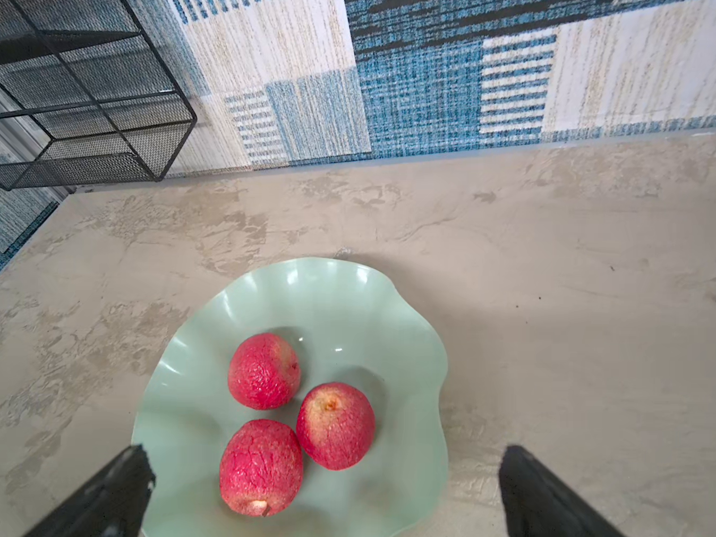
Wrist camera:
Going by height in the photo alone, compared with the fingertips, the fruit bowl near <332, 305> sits higher.
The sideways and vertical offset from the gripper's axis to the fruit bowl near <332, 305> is 1.0cm right and 8.2cm down.
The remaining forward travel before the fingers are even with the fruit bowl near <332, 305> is 20.5cm.
